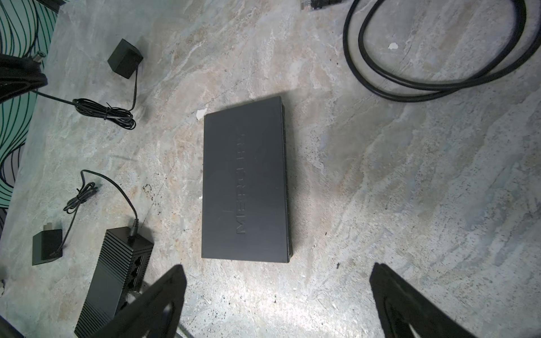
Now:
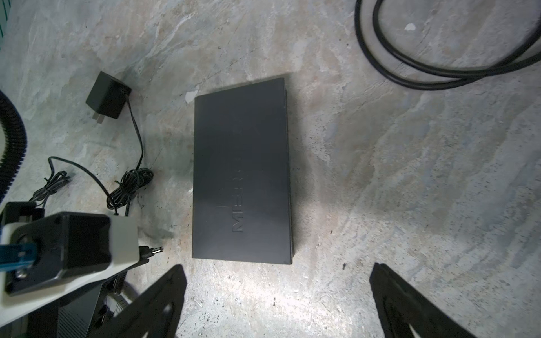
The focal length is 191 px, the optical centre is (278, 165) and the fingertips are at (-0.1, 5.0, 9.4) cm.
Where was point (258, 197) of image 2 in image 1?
[259, 202]
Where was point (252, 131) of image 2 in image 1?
[254, 144]
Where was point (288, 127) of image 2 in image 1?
[286, 139]
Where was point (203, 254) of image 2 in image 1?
[210, 254]
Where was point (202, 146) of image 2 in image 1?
[210, 158]
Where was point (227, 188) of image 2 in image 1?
[232, 194]
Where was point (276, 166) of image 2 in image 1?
[274, 174]
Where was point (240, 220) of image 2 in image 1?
[243, 223]
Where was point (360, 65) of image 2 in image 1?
[349, 81]
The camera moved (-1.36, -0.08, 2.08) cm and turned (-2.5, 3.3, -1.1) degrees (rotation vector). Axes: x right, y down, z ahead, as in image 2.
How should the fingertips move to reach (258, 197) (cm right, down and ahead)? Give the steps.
Same point in image 1: (259, 202)
Lens distortion: small
With the camera's turn undone = (259, 202) rotated by (2.5, -3.3, 1.1) degrees = (247, 193)
Parallax in x = 247 - 258 = -11 px
Pixels from centre = 247 - 278 = -31 px
Depth = (focal length × move right - pixels from centre × move ahead) / parallax = (191 × (-1.36) - (-31) × 2.08) / (-11) = (-259.76 - (-64.48)) / (-11) = -195.28 / (-11) = 17.8 cm
Right of the camera ≈ -1.8 cm
Down from the camera ≈ 2.8 cm
From the fingertips = (right, down, depth) - fingertips = (-1.8, 2.8, 17.8) - (-0.1, 5.0, 9.4) = (-1.7, -2.2, 8.4) cm
If I closed now, would that point be between the fingertips? no
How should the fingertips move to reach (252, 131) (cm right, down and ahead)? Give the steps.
Same point in image 1: (254, 144)
Lens distortion: small
With the camera's turn undone = (254, 144) rotated by (2.5, -3.3, 1.1) degrees = (243, 135)
Parallax in x = 243 - 252 = -9 px, too small to triangulate
Depth ≈ 18.6 cm
Right of the camera = (x - centre x) × depth / focal length = (252 - 278) × 18.6 / 191 = -2.5 cm
Down from the camera = (y - centre y) × depth / focal length = (131 - 165) × 18.6 / 191 = -3.3 cm
From the fingertips = (right, down, depth) - fingertips = (-2.5, -3.3, 18.6) - (-0.1, 5.0, 9.4) = (-2.4, -8.3, 9.2) cm
If I closed now, would that point be between the fingertips? no
